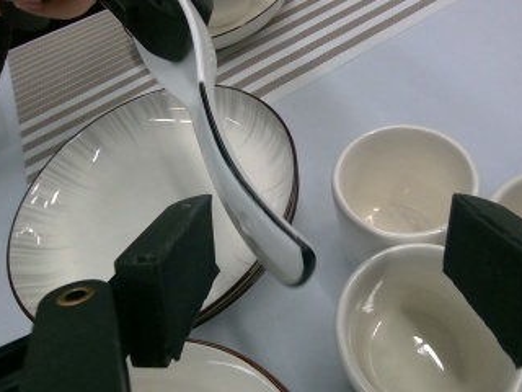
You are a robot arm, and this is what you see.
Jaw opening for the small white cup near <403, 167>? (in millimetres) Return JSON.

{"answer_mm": 60}

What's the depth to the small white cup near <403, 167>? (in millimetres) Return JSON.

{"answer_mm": 187}

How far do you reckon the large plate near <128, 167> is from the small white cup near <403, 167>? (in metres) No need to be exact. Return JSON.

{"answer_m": 0.20}

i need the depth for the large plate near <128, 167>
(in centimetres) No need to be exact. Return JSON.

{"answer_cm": 26}

